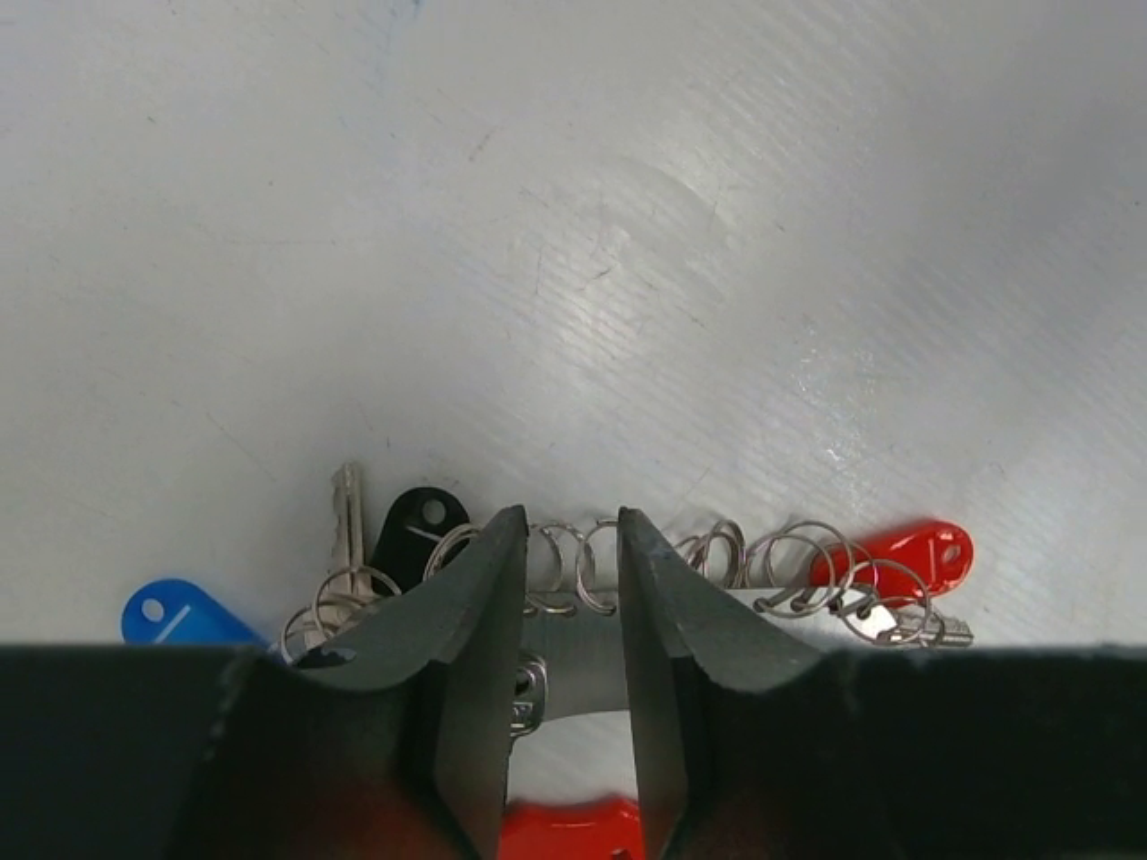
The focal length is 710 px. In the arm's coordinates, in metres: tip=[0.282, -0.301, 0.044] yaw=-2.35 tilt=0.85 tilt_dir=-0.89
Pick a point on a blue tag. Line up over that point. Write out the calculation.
Blue tag: at (169, 610)
Spot straight below the gripper: (556, 502)
Offset right in the image ≈ -0.096 m
Offset up in the image ≈ -0.024 m
Image right, in the arm's axes = (cos(yaw), sin(yaw)) = (cos(-2.35), sin(-2.35)) = (-0.703, -0.711)
Image up, in the arm's axes = (-sin(yaw), cos(yaw)) = (0.711, -0.703)
Move = offset right × image right + offset up × image up = -0.096 × (-0.703, -0.711) + (-0.024) × (0.711, -0.703) = (0.050, 0.085) m
New position = tip + move = (0.282, -0.301) + (0.050, 0.085) = (0.332, -0.216) m
Length of the move = √(0.050² + 0.085²) = 0.099 m
Lined up already (within 0.02 m)? 0.099 ≥ 0.02, so no
